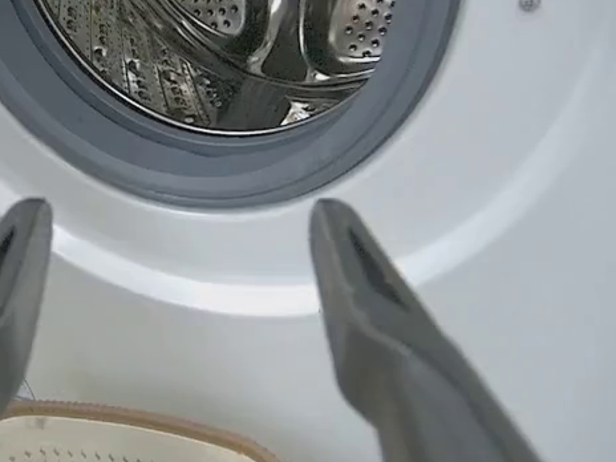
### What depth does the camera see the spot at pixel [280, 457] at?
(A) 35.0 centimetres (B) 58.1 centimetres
(B)

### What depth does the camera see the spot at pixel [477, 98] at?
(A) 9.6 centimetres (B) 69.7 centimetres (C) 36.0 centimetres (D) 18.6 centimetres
(C)

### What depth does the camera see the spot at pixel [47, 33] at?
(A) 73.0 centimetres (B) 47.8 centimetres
(B)

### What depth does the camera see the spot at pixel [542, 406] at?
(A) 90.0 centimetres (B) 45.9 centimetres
(B)

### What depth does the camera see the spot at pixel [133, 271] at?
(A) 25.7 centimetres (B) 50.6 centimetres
(B)

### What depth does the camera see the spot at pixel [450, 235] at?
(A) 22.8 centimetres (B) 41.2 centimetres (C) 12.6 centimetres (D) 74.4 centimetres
(B)

